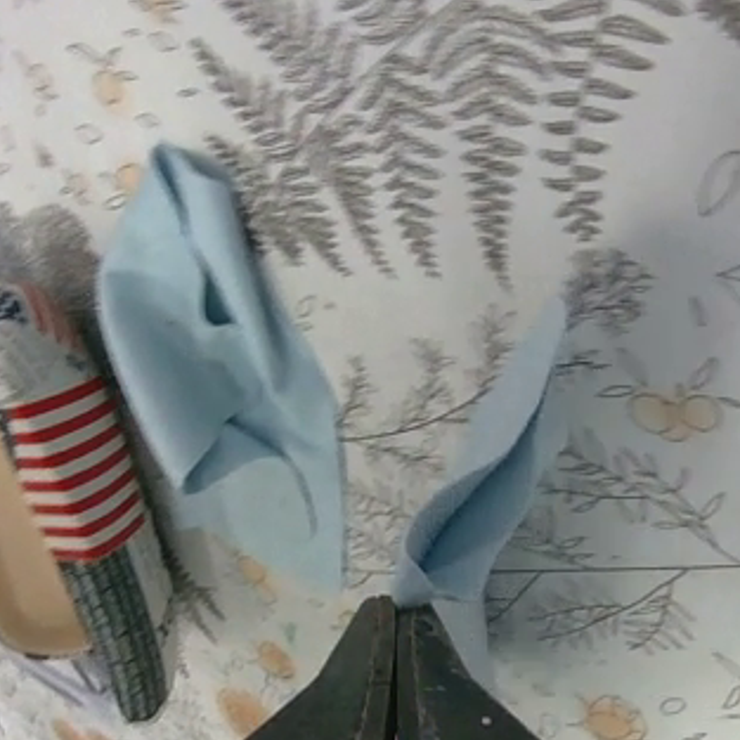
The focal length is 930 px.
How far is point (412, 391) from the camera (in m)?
0.228
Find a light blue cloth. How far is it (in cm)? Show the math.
Location: (223, 384)
Edges: (142, 186), (305, 579)
Size in pixels = √((305 - 142)² + (579 - 186)²) = 425 px
True size ≈ 12.9 cm
Depth = focal length × true size / size in pixels = 930 × 12.9 / 425 = 28.2 cm
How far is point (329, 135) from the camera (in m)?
0.200
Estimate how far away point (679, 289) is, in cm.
17.3
